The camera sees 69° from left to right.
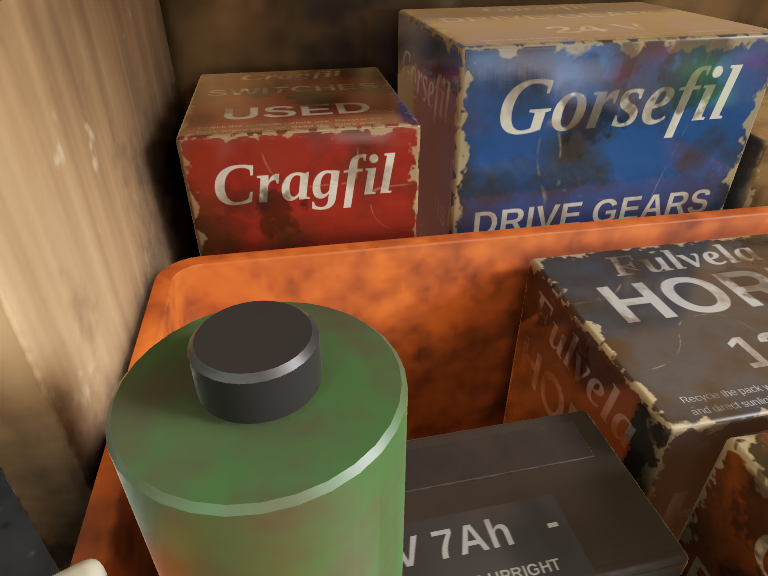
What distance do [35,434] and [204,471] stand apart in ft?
0.265

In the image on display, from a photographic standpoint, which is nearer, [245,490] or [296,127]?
[245,490]

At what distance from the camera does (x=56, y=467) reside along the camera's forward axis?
0.139 meters

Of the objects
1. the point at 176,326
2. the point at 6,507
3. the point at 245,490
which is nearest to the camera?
the point at 245,490

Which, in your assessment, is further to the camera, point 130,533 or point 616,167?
point 616,167

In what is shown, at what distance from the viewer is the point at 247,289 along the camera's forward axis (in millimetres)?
237

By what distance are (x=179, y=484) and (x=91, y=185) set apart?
125 millimetres

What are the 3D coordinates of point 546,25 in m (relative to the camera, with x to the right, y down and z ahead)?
(0.076, -0.123, 0.261)

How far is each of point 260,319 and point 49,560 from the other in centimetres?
27.2

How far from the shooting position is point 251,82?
294mm

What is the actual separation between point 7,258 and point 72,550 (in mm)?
91

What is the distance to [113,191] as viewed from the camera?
0.620 ft

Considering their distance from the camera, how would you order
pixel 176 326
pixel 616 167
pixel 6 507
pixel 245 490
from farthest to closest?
pixel 6 507 > pixel 616 167 > pixel 176 326 > pixel 245 490

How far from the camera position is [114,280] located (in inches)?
7.11

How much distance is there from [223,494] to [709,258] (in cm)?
23.7

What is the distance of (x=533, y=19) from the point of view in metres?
0.276

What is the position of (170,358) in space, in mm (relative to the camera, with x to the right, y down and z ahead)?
(-37, 12, 97)

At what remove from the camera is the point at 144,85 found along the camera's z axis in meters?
0.247

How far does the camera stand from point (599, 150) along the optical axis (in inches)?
10.11

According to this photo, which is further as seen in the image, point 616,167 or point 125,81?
point 616,167

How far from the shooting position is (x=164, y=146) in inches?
10.85

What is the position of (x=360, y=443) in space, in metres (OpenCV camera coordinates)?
(-0.003, 0.023, 0.081)

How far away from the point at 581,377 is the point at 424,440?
0.070 metres
